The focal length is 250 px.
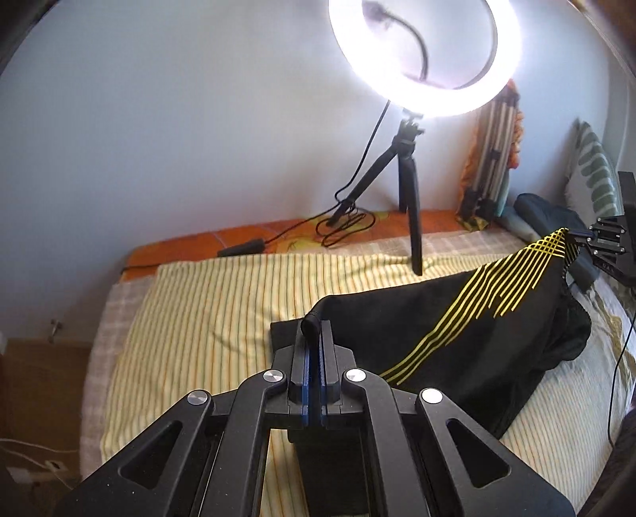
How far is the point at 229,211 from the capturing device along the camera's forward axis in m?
0.38

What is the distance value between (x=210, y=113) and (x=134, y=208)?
0.20 m

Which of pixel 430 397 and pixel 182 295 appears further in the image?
pixel 182 295

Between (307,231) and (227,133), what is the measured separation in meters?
0.19

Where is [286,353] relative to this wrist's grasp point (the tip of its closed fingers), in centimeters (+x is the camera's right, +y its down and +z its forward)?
(-1.0, 0.2, -3.7)

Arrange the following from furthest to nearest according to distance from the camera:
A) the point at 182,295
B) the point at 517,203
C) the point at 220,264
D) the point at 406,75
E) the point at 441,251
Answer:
the point at 517,203 → the point at 441,251 → the point at 220,264 → the point at 182,295 → the point at 406,75

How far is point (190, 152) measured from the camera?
0.29 m

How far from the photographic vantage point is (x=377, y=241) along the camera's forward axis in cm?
36.6

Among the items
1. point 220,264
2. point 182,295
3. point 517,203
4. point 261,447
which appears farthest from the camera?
point 517,203

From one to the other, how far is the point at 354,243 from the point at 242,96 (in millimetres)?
266

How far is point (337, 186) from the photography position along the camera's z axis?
0.39 meters

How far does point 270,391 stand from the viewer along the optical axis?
7.0cm

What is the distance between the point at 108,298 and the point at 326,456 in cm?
35.3

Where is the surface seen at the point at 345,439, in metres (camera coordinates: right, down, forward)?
(0.021, 0.118, 0.130)

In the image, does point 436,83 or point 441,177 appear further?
point 441,177

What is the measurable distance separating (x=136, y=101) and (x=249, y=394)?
1.218ft

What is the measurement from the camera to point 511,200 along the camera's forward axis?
0.43 m

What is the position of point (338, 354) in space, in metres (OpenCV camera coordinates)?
(0.010, 0.036, 0.090)

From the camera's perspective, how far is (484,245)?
1.240 feet

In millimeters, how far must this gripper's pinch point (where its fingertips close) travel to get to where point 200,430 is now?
87

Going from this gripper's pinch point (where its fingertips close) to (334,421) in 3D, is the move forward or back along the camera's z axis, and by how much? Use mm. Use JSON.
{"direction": "back", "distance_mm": 67}

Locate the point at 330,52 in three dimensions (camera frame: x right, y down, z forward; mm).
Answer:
(23, -279, 237)

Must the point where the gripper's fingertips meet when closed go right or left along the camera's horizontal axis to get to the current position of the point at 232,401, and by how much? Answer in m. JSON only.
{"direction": "left", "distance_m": 0.026}

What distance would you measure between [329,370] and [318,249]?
275mm

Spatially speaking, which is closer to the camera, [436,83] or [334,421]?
[334,421]

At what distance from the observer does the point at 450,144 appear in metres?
0.37

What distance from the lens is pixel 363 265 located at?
1.037ft
